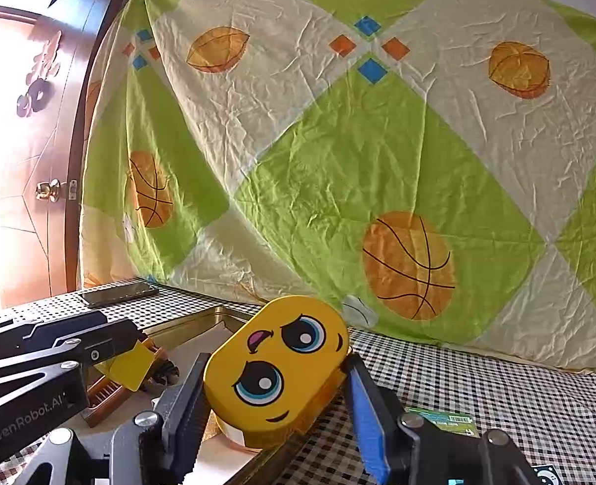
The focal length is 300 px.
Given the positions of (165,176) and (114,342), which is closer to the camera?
(114,342)

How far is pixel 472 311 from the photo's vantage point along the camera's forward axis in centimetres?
40.6

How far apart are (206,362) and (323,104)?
1.474ft

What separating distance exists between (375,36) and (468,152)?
0.25m

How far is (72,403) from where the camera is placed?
7.4cm

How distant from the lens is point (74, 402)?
74mm

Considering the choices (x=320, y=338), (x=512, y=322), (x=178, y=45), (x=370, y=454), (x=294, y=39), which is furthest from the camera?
(x=178, y=45)

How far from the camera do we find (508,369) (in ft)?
1.22

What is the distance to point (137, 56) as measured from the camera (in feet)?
1.85

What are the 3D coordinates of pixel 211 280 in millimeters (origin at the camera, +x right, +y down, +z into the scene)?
(-165, 72, 563)

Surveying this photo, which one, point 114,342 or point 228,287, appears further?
point 228,287

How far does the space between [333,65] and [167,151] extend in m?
0.35

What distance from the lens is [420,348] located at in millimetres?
446

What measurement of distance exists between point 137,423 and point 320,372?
2.47 inches

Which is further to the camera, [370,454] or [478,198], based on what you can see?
[478,198]

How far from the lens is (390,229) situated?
441 millimetres

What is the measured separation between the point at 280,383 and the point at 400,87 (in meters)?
0.47

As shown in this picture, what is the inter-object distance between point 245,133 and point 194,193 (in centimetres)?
15.3

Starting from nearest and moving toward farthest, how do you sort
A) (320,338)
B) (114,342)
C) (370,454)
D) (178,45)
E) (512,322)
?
(370,454) < (320,338) < (114,342) < (512,322) < (178,45)

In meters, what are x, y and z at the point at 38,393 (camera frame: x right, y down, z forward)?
(-0.082, 0.045, 0.061)

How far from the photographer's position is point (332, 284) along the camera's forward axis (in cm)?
48.5

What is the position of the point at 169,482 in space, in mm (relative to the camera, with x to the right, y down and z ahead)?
(-32, 59, 53)

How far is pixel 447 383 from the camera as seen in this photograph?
33.6cm
